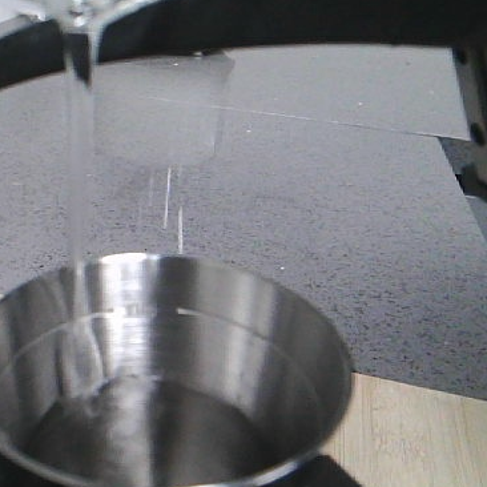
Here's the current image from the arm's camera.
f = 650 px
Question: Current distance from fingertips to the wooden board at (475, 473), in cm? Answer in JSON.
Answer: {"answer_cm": 20.4}

